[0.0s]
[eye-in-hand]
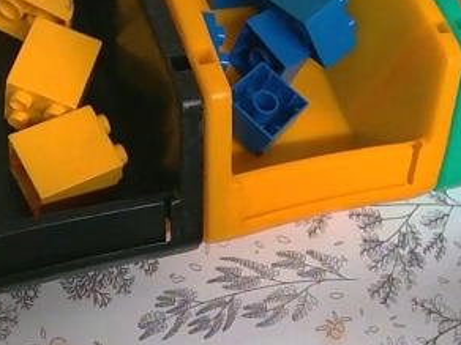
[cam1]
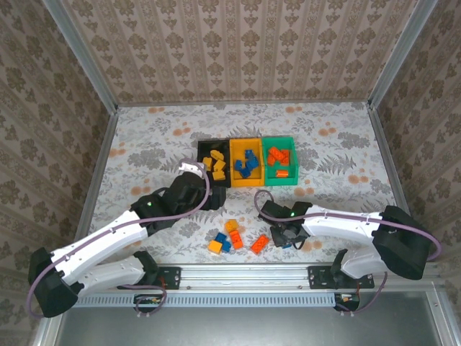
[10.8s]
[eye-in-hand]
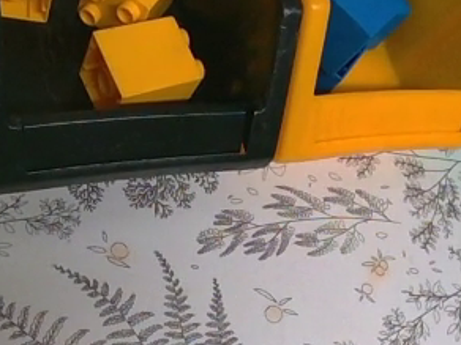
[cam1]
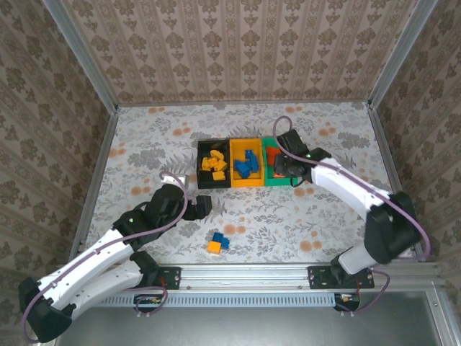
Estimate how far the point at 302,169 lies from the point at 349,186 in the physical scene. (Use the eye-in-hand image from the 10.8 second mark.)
My estimate is 2.7 centimetres.
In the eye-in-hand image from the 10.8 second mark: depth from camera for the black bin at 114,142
22.9 centimetres, roughly.
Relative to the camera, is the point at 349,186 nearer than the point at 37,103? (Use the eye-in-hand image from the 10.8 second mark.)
No
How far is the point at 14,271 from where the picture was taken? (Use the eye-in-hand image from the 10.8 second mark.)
Roughly 23.1 centimetres from the viewpoint.
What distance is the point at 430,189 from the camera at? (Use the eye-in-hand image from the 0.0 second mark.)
The camera is 30.4 centimetres from the point at 430,189.
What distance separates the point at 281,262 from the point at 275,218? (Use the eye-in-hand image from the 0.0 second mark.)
3.9 centimetres
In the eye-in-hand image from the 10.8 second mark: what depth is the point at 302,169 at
Somewhere near 30.9 centimetres.
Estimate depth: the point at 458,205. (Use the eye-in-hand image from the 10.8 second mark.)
About 34.0 centimetres from the camera.
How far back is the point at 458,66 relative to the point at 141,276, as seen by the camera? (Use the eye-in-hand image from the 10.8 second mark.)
6.9 centimetres, approximately.
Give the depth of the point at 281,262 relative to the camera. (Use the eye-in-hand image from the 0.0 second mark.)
I'd say 29.8 centimetres.
